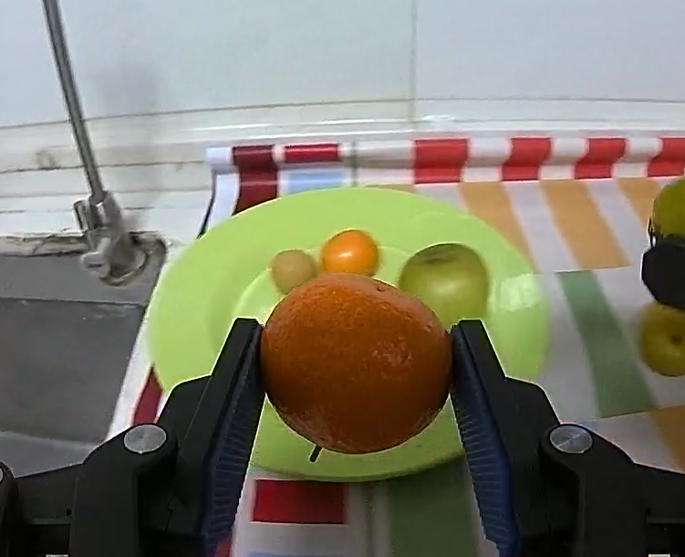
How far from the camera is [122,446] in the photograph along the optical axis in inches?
3.13

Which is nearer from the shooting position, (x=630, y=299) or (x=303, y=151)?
(x=630, y=299)

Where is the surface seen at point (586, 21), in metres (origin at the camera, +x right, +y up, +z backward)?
(0.188, 0.190, -0.365)

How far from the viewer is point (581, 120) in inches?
16.54

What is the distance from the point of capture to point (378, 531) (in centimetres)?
23.1

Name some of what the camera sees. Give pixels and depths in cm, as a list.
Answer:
- small pale fruit (293, 267): 32.9 cm
- yellow-green fruit (675, 340): 25.9 cm
- lime green plate (197, 292): 33.0 cm
- striped cloth (546, 230): 38.3 cm
- green apple (443, 281): 28.6 cm

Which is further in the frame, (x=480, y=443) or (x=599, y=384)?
(x=599, y=384)

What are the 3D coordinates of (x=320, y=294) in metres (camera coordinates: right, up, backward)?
(-0.004, -0.003, -0.112)

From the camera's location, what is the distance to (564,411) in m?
0.271

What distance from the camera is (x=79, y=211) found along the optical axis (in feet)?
1.068

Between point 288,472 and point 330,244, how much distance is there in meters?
0.145

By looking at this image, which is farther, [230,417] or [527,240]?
[527,240]

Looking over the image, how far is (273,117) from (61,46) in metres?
0.181

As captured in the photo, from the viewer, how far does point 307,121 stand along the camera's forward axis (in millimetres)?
423

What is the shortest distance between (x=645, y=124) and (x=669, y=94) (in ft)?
0.122

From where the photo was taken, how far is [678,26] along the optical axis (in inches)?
14.26

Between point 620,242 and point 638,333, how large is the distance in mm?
89

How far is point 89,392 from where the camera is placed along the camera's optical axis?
31.6 cm
